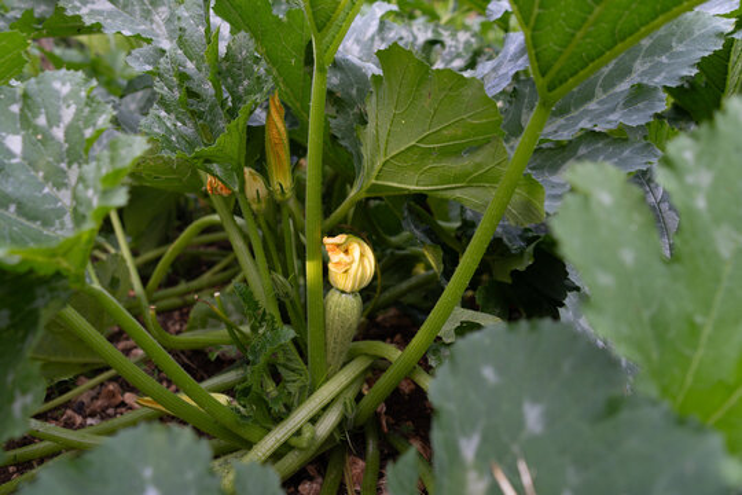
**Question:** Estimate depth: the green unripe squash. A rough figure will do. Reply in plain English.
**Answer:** The camera is separated from the green unripe squash by 101 centimeters.

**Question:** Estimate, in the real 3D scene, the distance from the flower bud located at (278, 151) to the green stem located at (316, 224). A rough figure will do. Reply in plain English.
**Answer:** The direct distance between the flower bud located at (278, 151) and the green stem located at (316, 224) works out to 10 centimeters.

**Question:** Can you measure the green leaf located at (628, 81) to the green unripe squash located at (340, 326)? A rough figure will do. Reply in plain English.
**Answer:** Taking depth into account, the green leaf located at (628, 81) and the green unripe squash located at (340, 326) are 42 centimeters apart.

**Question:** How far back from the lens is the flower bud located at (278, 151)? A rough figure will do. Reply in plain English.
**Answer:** Seen from the camera, the flower bud located at (278, 151) lies at a depth of 103 centimeters.

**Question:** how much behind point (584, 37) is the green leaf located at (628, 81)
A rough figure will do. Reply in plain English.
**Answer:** The green leaf located at (628, 81) sits deeper in the scene than point (584, 37), by 24 centimeters.

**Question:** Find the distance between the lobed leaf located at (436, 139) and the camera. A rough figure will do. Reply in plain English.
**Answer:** The picture puts the lobed leaf located at (436, 139) at a depth of 99 centimeters.

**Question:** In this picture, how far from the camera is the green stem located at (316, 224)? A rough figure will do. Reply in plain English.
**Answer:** As far as I can tell, the green stem located at (316, 224) is 98 centimeters from the camera.

